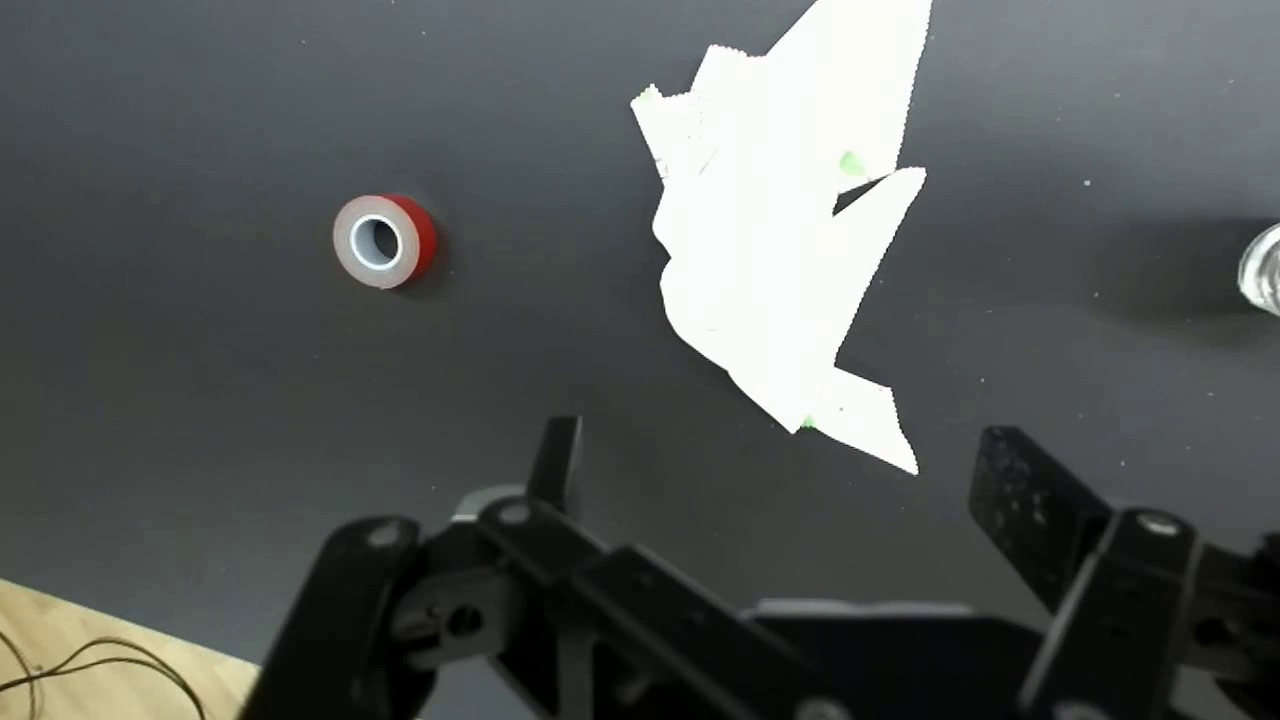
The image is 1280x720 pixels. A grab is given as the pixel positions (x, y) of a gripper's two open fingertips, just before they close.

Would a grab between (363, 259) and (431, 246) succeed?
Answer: No

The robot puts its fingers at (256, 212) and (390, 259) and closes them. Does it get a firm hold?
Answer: No

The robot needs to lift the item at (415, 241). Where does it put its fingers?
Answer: [[369, 176], [416, 296]]

